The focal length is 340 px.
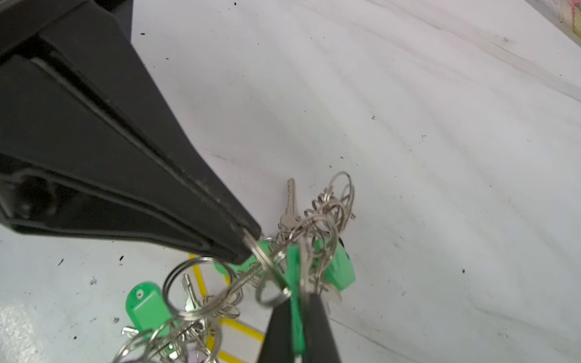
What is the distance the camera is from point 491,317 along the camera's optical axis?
27.8 centimetres

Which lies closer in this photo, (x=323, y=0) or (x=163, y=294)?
(x=163, y=294)

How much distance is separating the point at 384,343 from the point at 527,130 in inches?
9.50

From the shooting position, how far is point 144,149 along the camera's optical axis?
9.3cm

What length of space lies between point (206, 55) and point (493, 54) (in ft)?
1.03

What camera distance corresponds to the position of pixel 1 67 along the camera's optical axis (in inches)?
2.96

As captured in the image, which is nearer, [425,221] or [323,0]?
[425,221]

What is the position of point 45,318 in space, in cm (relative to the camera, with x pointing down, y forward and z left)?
(8.2, 24.5, 16.1)

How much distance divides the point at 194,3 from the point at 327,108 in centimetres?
17.8

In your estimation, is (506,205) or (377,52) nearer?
(506,205)

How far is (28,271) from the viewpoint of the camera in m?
0.25

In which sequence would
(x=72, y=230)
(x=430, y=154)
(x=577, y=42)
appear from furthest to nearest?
1. (x=577, y=42)
2. (x=430, y=154)
3. (x=72, y=230)

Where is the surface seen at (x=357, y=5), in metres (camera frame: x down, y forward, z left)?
(-0.190, 0.366, -0.076)

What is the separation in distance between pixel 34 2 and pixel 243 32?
27.2cm

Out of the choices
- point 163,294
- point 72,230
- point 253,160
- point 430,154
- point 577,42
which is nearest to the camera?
point 72,230

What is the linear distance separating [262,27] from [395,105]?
0.15 m

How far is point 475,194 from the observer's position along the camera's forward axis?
309 millimetres

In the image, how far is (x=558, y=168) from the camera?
327mm

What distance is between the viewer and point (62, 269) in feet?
0.83

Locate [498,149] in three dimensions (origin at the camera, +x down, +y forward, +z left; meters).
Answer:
(-0.031, 0.327, -0.200)

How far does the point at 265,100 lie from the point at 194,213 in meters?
0.23

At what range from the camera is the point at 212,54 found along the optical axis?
0.32m

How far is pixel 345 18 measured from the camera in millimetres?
358
